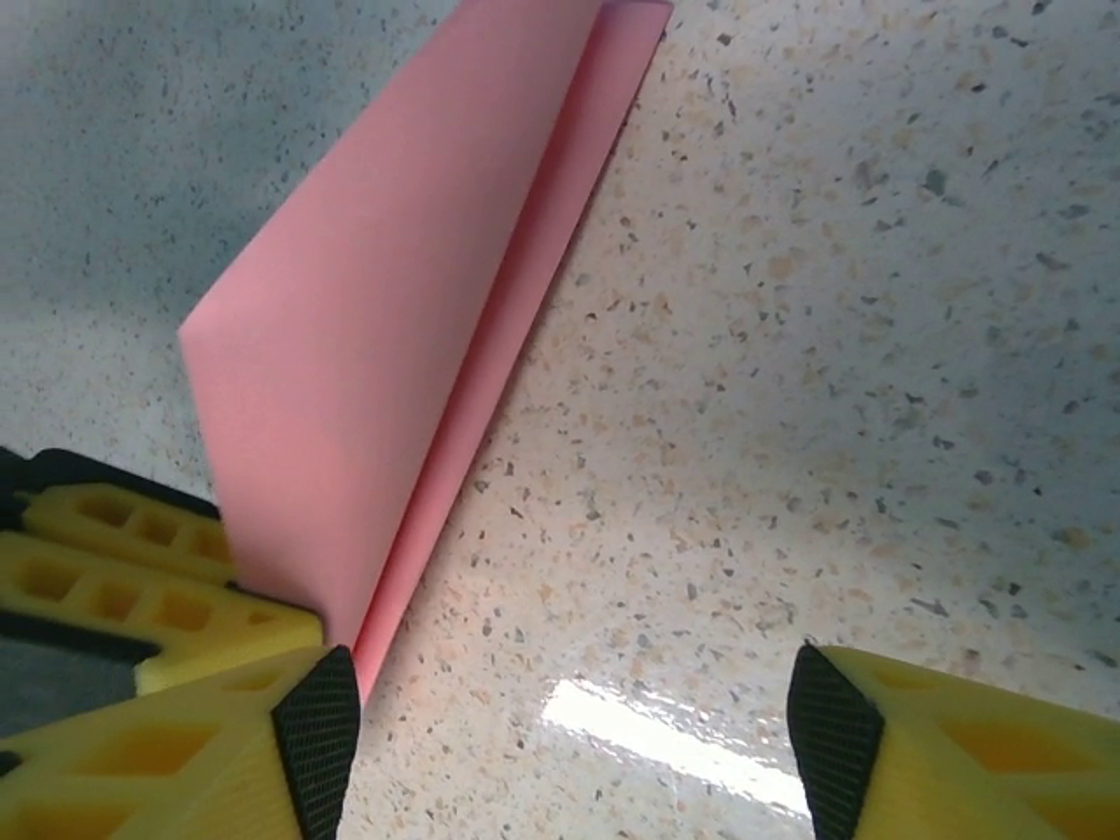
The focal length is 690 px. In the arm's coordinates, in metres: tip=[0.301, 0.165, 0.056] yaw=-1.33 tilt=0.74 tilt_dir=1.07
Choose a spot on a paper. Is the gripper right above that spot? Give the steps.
Paper: pixel (328, 342)
Spot straight below the gripper: (710, 607)
Gap right in the picture ≈ -0.052 m
Gap up in the picture ≈ 0.051 m
Picture right, in the arm's axes = (cos(yaw), sin(yaw)) = (cos(-1.33), sin(-1.33)) = (0.238, -0.971)
Picture up, in the arm's axes = (-sin(yaw), cos(yaw)) = (0.971, 0.238)
Move = gap right · picture right + gap up · picture up = -0.052 · (0.238, -0.971) + 0.051 · (0.971, 0.238) = (0.037, 0.063) m
Goal = tip + move = (0.301, 0.165) + (0.037, 0.063) = (0.338, 0.228) m
Distance to move = √(0.037² + 0.063²) = 0.073 m
Lined up (within 0.02 m)? 0.073 ≥ 0.02, so no
